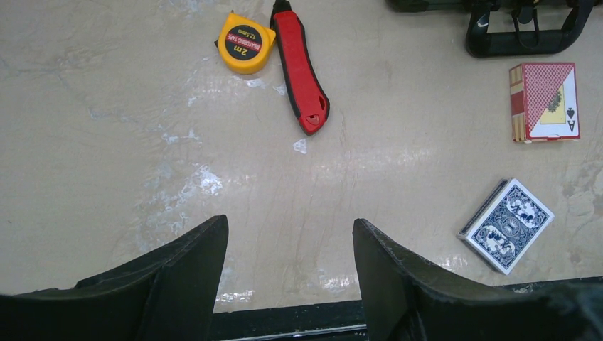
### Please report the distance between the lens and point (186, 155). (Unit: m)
It's roughly 0.343 metres from the lens.

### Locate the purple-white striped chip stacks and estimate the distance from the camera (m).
This photo doesn't show any purple-white striped chip stacks.

